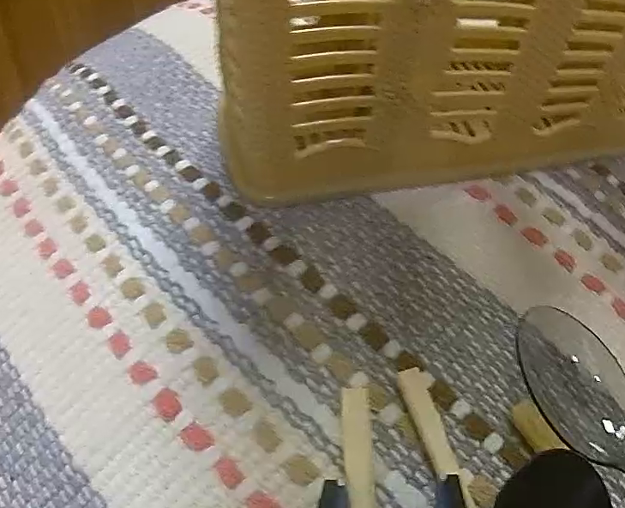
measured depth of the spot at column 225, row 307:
0.16 m
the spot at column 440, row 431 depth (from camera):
0.13 m
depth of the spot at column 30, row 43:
0.53 m
